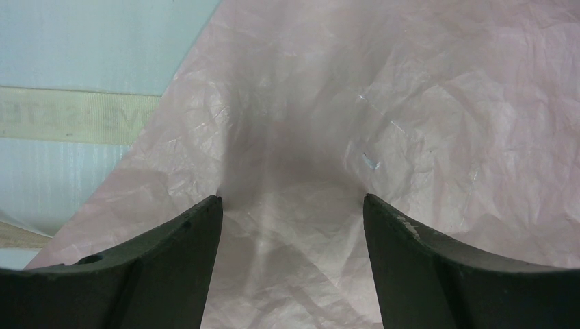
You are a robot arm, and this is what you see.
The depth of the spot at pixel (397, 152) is 144 mm.
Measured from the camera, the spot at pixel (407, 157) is 145 mm away.
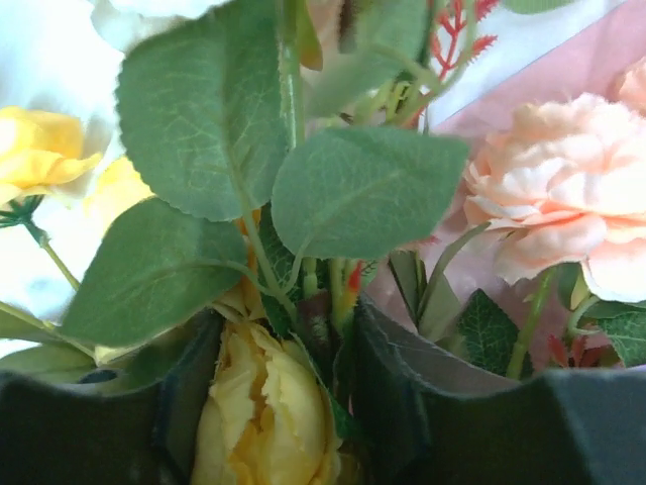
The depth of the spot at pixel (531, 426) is 38 mm.
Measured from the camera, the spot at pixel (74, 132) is 161 mm away.
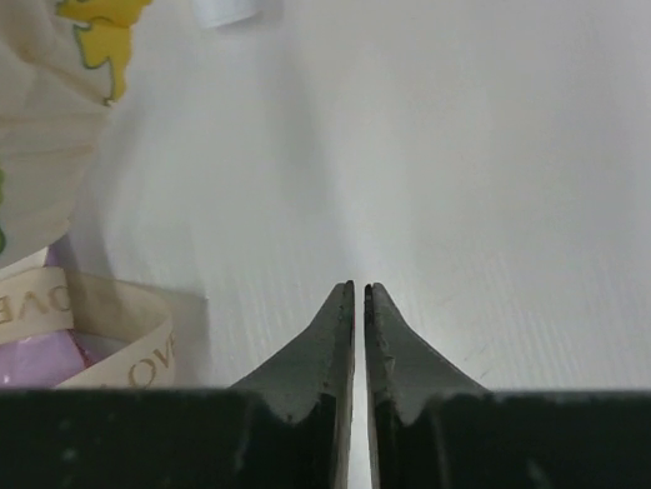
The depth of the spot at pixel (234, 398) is 35 mm.
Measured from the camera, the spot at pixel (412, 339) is 101 mm away.
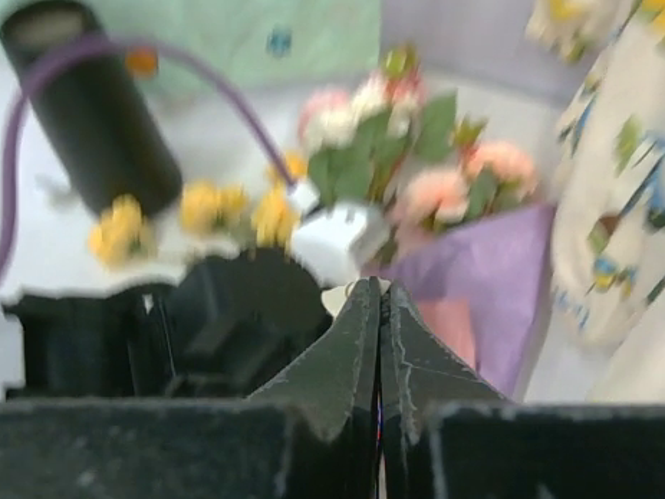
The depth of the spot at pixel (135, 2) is 541 mm.
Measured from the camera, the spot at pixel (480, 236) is 531 mm away.
